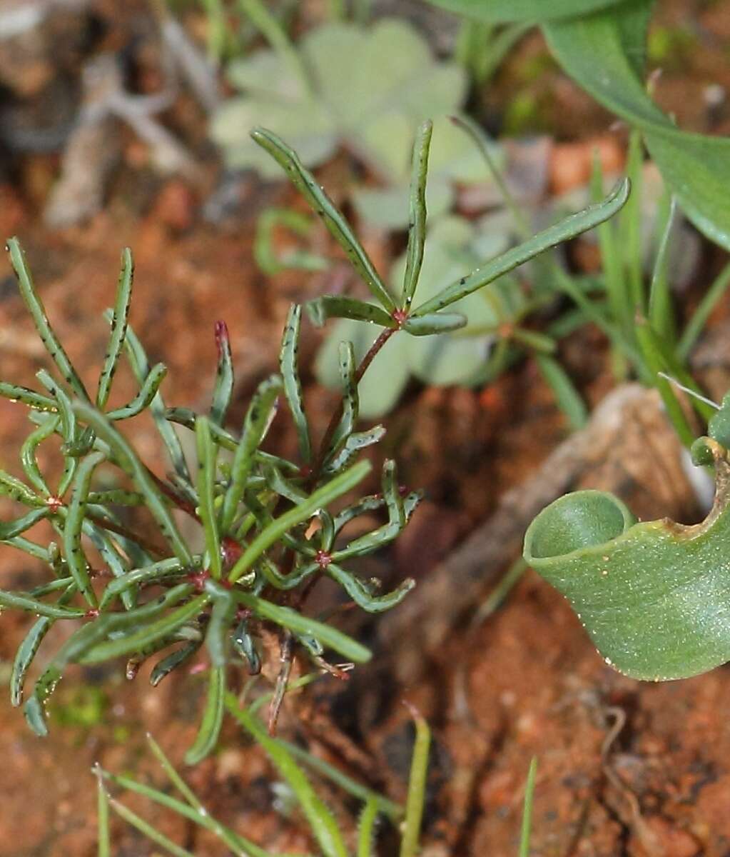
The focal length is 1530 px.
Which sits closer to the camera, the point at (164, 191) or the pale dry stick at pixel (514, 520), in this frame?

pale dry stick at pixel (514, 520)

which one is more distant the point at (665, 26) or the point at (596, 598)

point at (665, 26)

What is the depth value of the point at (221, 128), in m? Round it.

0.18

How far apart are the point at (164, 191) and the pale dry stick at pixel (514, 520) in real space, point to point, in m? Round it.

0.07

